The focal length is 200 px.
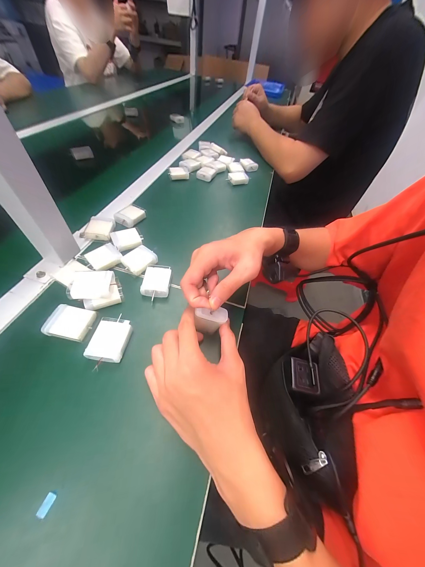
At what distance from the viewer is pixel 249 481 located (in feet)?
0.53

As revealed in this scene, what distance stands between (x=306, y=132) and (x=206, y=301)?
0.58 meters

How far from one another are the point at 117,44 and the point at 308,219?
65.56 inches

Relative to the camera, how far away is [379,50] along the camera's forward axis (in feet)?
1.43

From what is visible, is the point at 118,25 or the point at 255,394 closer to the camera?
the point at 255,394

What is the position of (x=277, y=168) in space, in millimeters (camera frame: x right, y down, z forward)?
(210, -371, 628)

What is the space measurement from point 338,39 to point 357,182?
19.71 inches

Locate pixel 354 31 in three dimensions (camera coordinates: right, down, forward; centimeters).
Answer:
(38.2, -67.9, 52.7)

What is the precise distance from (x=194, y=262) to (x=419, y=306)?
255mm

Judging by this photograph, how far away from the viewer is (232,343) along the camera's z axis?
23.7 centimetres

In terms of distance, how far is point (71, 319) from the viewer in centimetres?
25.6

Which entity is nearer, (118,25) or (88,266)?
(88,266)

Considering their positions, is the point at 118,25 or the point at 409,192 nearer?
the point at 409,192

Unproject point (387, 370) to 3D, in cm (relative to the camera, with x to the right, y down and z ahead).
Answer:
(24.1, 12.0, 27.0)

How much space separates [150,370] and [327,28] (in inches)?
43.06

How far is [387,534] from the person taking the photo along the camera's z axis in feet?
0.58

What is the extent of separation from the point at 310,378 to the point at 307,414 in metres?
0.07

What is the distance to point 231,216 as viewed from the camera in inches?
24.18

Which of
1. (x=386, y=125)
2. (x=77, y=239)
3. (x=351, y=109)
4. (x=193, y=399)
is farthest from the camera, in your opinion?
(x=386, y=125)

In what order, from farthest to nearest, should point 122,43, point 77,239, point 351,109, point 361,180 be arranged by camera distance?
1. point 122,43
2. point 361,180
3. point 351,109
4. point 77,239

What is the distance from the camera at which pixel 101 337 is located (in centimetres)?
24.5

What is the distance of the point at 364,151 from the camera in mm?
608

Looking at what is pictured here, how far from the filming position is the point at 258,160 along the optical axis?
2.189ft
